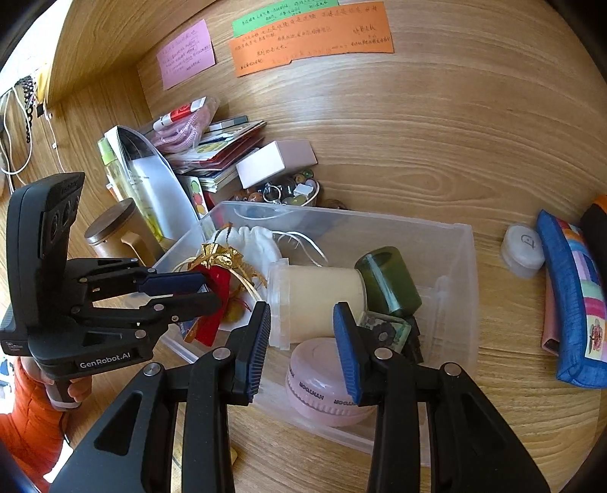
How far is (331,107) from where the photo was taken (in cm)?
23.4

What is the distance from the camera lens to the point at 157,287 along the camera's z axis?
6.30 inches

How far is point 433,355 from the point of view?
15.2 cm

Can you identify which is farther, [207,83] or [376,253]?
[207,83]

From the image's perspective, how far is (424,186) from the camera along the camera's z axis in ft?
0.79

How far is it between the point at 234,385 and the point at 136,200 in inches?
15.49

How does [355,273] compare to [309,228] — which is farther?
[309,228]

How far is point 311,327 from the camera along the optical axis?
0.479 ft

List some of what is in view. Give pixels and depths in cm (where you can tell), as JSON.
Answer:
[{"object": "cream tub", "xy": [323, 300], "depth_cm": 14.9}, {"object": "clear plastic bin", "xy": [463, 265]}, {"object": "small white case", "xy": [524, 247]}, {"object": "green jar", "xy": [387, 280], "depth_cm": 16.2}, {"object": "pink round gadget", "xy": [323, 387], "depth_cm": 10.4}, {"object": "blue pencil case", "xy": [572, 303]}]

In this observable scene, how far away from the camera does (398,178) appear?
0.833 ft

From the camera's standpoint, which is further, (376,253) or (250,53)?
(250,53)

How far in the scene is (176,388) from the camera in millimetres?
61

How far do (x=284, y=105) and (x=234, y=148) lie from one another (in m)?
0.09

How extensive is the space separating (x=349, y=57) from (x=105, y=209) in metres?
0.47

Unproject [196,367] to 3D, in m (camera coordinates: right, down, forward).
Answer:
(-0.035, 0.039, 0.067)

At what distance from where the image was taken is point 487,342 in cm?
14.5

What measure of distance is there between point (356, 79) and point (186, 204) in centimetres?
25.8

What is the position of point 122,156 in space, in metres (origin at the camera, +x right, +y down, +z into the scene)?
(-0.193, -0.105, 0.186)
